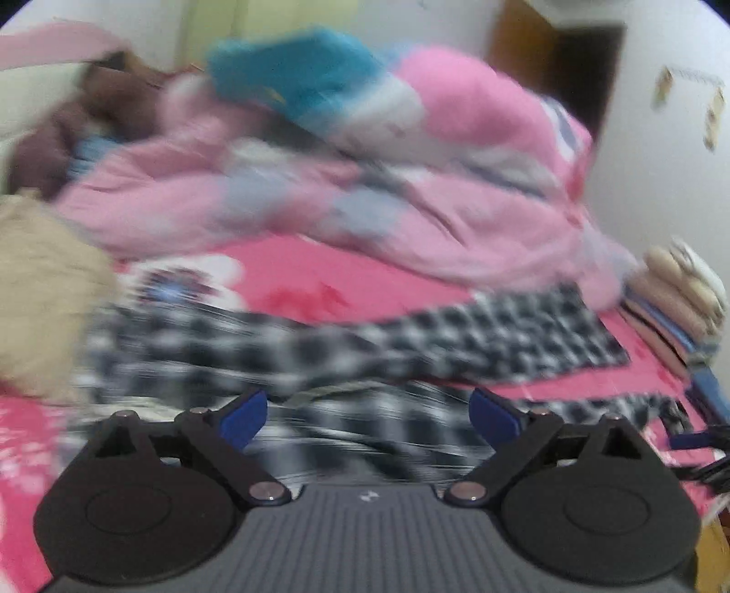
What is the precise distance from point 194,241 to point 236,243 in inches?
3.44

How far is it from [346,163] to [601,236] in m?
0.702

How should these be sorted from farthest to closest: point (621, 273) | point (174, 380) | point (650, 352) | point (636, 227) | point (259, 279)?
point (636, 227), point (621, 273), point (650, 352), point (259, 279), point (174, 380)

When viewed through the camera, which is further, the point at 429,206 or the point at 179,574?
the point at 429,206

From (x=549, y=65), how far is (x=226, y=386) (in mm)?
3069

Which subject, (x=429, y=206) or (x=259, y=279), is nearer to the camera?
(x=259, y=279)

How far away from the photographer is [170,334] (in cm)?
35.6

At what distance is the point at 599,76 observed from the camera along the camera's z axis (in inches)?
60.58

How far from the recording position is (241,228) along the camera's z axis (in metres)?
0.611

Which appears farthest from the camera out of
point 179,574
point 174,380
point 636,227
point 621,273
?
point 636,227

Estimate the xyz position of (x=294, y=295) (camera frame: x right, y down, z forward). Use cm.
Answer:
(-11.4, -2.3, 52.8)

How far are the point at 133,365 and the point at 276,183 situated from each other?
48.7 centimetres

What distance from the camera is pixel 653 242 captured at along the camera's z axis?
1330 millimetres

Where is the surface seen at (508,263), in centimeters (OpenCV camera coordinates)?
(29.5, -9.8, 66.9)

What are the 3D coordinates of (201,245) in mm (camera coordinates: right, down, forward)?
(-301, -117, 561)

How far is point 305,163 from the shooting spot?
28.97 inches

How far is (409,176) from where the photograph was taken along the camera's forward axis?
722mm

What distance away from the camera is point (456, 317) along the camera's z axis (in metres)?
0.552

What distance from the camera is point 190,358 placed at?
13.53 inches

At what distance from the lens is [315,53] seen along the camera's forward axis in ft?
1.941

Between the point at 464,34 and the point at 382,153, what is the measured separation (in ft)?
7.495

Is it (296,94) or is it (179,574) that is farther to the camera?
(296,94)

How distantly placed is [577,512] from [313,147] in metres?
0.865
